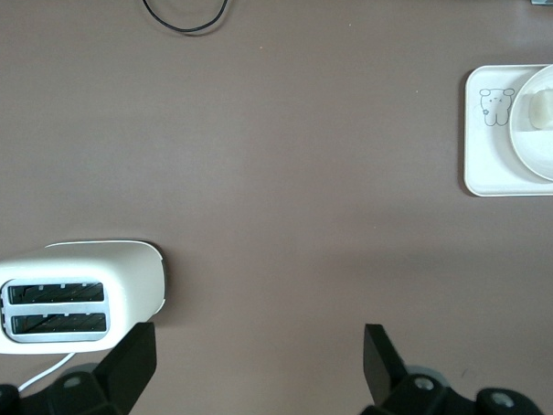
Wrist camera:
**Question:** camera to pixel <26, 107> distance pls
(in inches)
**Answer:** It's 24.2 inches away.

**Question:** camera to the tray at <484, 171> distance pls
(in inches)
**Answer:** It's 23.9 inches away.

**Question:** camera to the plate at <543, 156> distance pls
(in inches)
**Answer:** It's 23.8 inches away.

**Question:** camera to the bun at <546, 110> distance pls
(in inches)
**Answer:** It's 23.3 inches away.

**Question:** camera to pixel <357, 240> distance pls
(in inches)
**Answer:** It's 24.4 inches away.

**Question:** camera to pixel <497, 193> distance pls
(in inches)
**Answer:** It's 24.0 inches away.

